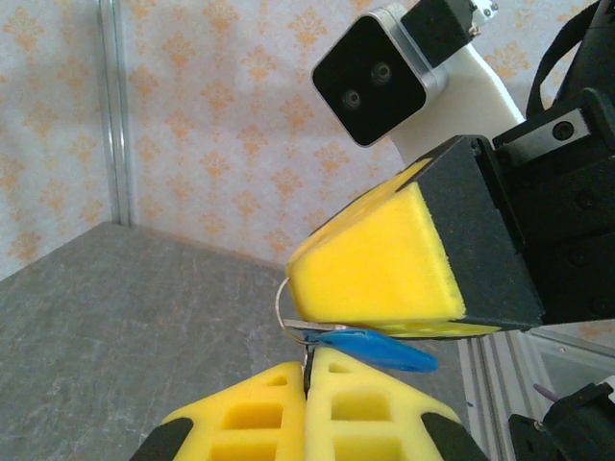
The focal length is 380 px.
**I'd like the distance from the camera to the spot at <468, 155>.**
Roughly 111 mm.

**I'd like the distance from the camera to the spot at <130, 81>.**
Roughly 672 mm.

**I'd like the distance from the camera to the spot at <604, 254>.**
Roughly 107 mm.

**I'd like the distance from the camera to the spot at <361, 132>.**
Roughly 164 mm.

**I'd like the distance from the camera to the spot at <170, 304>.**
Roughly 583 mm.

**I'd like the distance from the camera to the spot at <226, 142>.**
Roughly 676 mm.

